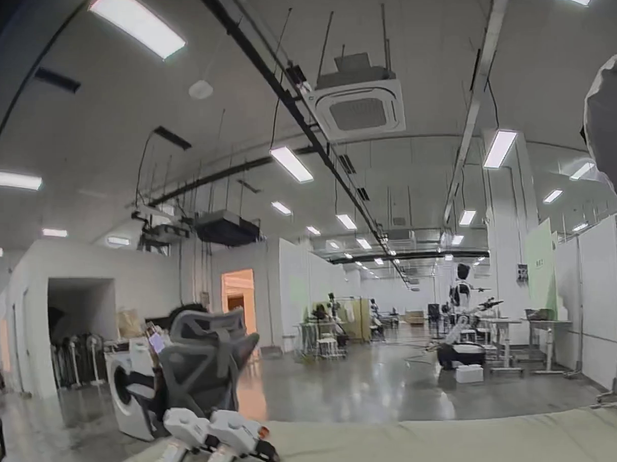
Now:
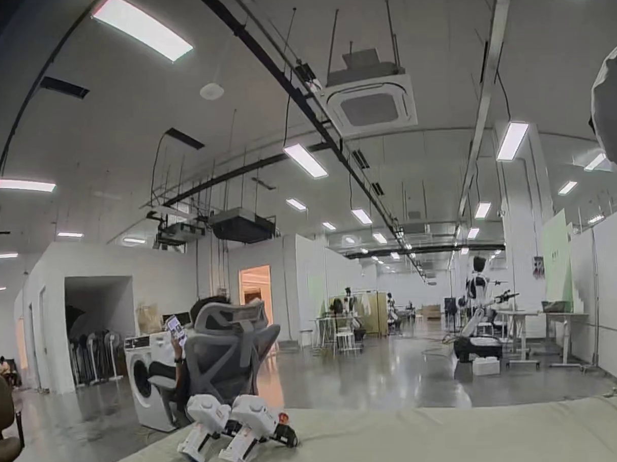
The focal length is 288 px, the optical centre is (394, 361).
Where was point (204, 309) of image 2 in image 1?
[180, 317]
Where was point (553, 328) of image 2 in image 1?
[536, 335]
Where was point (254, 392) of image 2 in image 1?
[234, 402]
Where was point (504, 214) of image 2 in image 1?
[489, 222]
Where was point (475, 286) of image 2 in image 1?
[458, 294]
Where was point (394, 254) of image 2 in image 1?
[378, 260]
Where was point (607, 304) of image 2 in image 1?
[591, 311]
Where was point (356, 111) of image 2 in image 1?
[345, 115]
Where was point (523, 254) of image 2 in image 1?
[507, 262]
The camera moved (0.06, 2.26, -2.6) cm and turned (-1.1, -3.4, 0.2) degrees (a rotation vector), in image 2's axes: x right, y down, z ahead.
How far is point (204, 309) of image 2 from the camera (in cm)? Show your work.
Match in image 1: (180, 317)
Lens distortion: too large to triangulate
Estimated depth ~ 101.1 cm
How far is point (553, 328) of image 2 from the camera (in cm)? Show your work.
Match in image 1: (536, 335)
Lens distortion: too large to triangulate
Estimated depth ~ 450.6 cm
